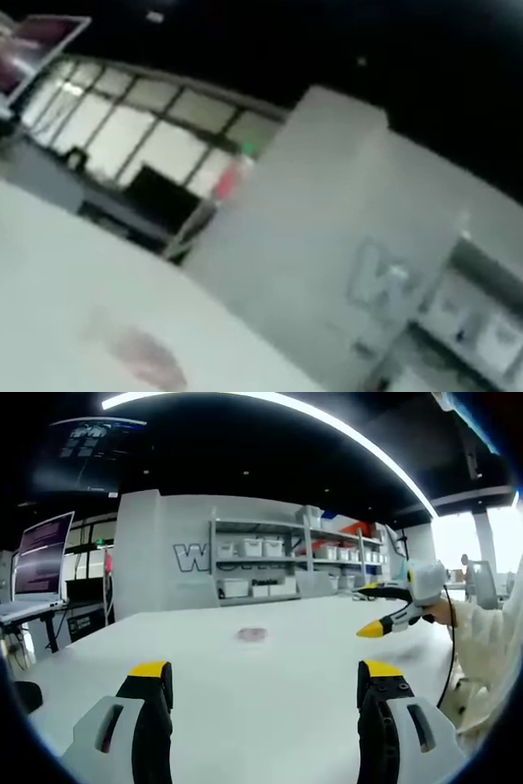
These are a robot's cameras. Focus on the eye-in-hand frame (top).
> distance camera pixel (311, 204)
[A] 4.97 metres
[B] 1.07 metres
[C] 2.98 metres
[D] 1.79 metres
C
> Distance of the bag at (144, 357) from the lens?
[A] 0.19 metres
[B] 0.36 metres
B
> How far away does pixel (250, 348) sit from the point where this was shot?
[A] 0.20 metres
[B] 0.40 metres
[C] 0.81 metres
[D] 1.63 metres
C
